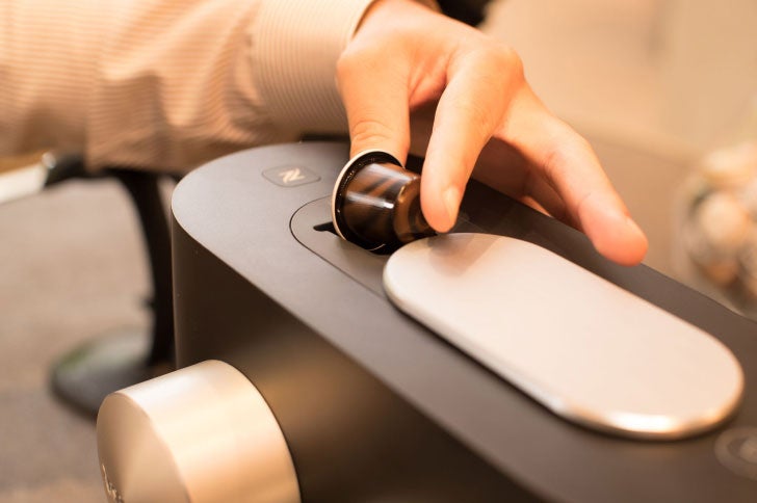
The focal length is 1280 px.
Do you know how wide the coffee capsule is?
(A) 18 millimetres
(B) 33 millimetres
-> (B) 33 millimetres
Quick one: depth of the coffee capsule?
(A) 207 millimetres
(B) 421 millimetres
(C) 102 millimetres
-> (B) 421 millimetres
